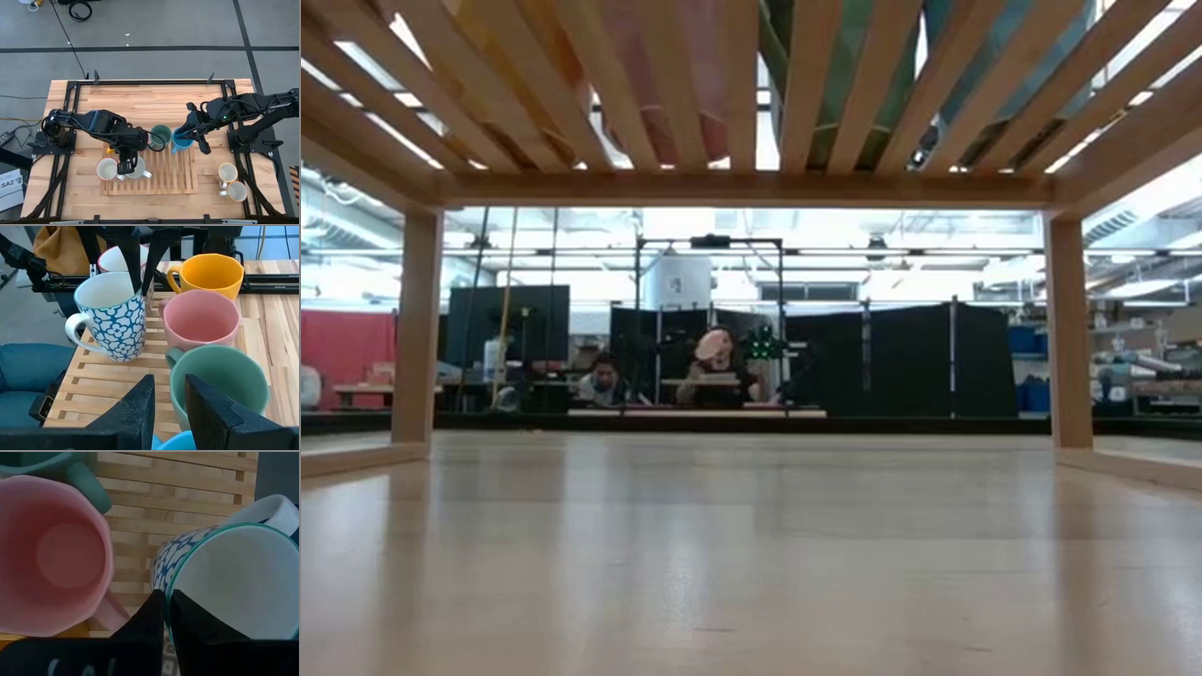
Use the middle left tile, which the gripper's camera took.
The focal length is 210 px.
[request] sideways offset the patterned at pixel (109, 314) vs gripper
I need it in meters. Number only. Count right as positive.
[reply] -0.057
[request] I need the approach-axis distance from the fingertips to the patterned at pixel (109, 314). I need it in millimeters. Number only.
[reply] 138
